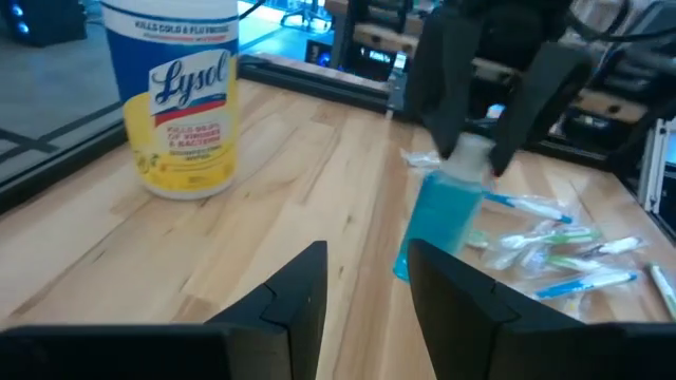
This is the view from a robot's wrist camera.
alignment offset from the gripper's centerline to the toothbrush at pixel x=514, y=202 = Right 0.203 metres; down 0.098 metres.
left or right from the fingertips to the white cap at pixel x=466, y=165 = Right.
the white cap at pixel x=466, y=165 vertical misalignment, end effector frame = Up 0.010 metres.
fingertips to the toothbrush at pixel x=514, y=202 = 0.370 metres.
